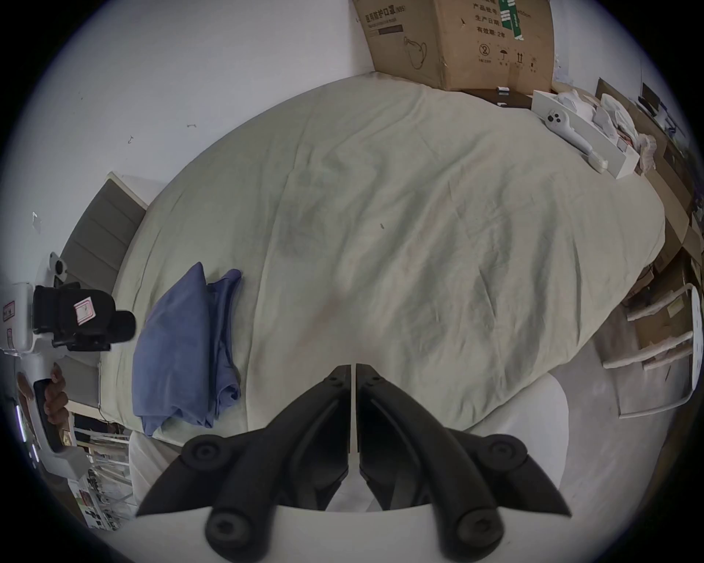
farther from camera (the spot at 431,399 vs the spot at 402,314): spot at 402,314
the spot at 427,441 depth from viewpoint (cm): 4.6
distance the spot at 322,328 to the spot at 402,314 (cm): 6.9
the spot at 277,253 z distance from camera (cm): 22.9
